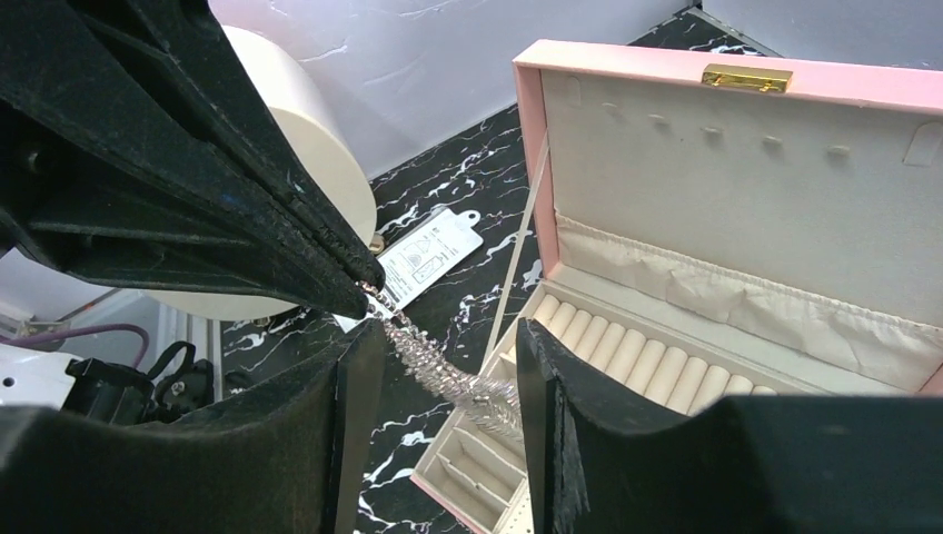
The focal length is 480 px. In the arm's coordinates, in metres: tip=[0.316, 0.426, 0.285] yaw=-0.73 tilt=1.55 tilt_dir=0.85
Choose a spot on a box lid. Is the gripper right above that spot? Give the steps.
Box lid: pixel (741, 199)
Spot straight below the gripper: (575, 511)
Gap right in the image ~ 0.126 m
Gap up in the image ~ 0.101 m
Image right, in the arm's axes = (cos(yaw), sin(yaw)) = (cos(-0.73), sin(-0.73)) = (0.745, -0.667)
Image up, in the arm's axes = (-sin(yaw), cos(yaw)) = (0.667, 0.745)
Move = gap right * image right + gap up * image up = 0.126 * (0.745, -0.667) + 0.101 * (0.667, 0.745) = (0.161, -0.009) m
Target = tip + move = (0.316, 0.426) + (0.161, -0.009) = (0.477, 0.417) m
Distance to move = sqrt(0.161**2 + (-0.009)**2) = 0.161 m
Lined up (within 0.02 m)? 0.161 >= 0.02, so no
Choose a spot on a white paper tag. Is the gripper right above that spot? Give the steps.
White paper tag: pixel (440, 244)
Spot straight below the gripper: (575, 511)
Gap right in the image ~ -0.105 m
Gap up in the image ~ 0.271 m
Image right, in the arm's axes = (cos(yaw), sin(yaw)) = (cos(-0.73), sin(-0.73)) = (0.745, -0.667)
Image up, in the arm's axes = (-sin(yaw), cos(yaw)) = (0.667, 0.745)
Move = gap right * image right + gap up * image up = -0.105 * (0.745, -0.667) + 0.271 * (0.667, 0.745) = (0.103, 0.272) m
Target = tip + move = (0.316, 0.426) + (0.103, 0.272) = (0.419, 0.698) m
Distance to move = sqrt(0.103**2 + 0.272**2) = 0.291 m
Lined up (within 0.02 m)? 0.291 >= 0.02, so no
